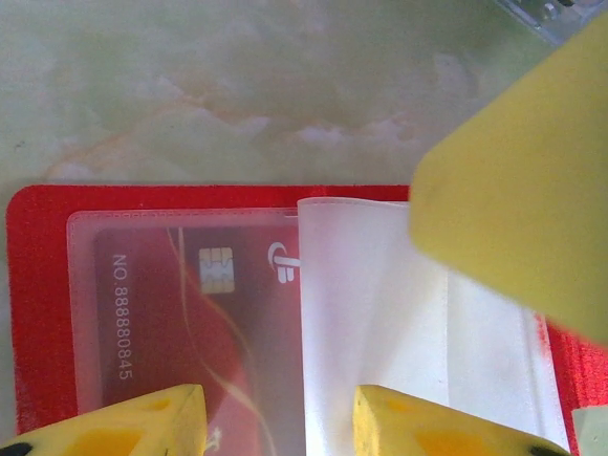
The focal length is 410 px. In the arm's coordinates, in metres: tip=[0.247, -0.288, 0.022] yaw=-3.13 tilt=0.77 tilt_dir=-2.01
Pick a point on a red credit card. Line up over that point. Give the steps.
Red credit card: pixel (199, 303)
Spot straight below the gripper: (264, 375)
Offset right in the picture ≈ -0.017 m
Offset up in the picture ≈ 0.018 m
Picture right, in the arm's axes = (cos(yaw), sin(yaw)) = (cos(-3.13), sin(-3.13)) = (-1.000, -0.012)
Picture up, in the arm's axes = (-sin(yaw), cos(yaw)) = (0.012, -1.000)
Move = offset right * picture right + offset up * picture up = -0.017 * (-1.000, -0.012) + 0.018 * (0.012, -1.000) = (0.017, -0.018) m
New position = tip + move = (0.247, -0.288) + (0.017, -0.018) = (0.264, -0.306) m
Length of the move = sqrt(0.017^2 + (-0.018)^2) = 0.025 m
Lined up before moving (within 0.02 m)? 0.025 >= 0.02, so no
